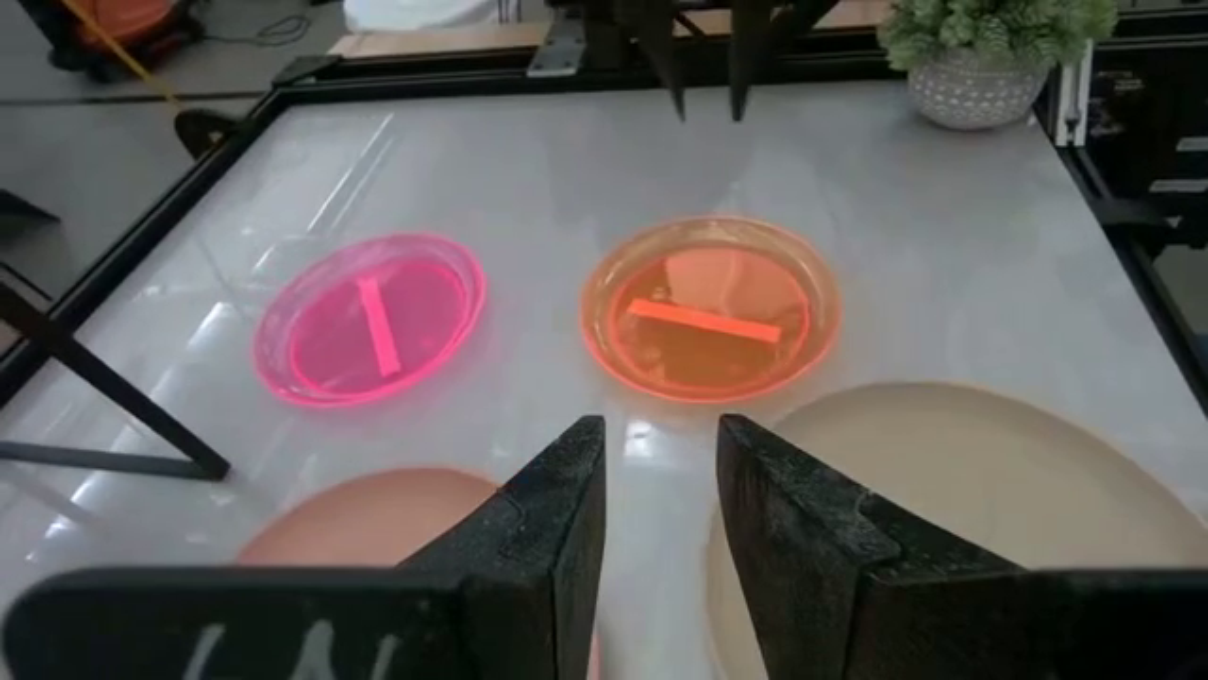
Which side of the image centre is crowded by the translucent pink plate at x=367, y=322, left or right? Left.
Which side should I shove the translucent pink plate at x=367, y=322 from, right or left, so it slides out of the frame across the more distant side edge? Left.
